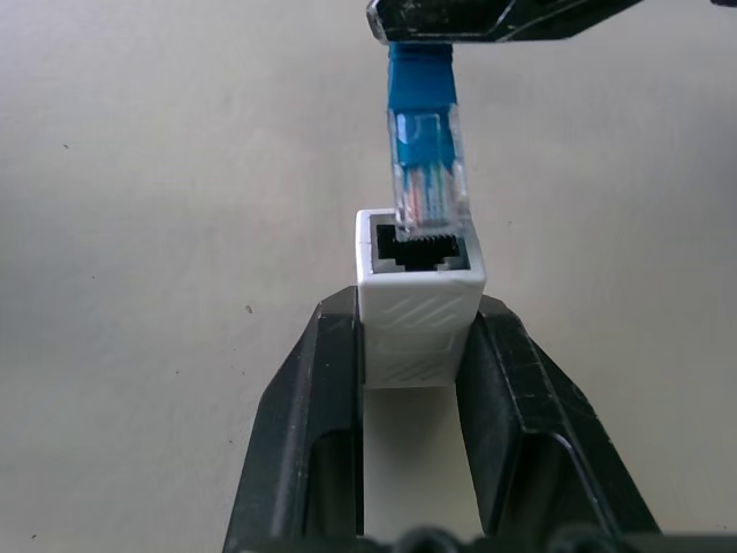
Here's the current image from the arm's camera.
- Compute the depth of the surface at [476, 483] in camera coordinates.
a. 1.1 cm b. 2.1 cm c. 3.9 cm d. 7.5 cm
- d
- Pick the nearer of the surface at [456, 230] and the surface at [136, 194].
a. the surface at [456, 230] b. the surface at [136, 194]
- a
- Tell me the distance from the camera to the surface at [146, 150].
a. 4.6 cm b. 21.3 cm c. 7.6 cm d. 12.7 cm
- d
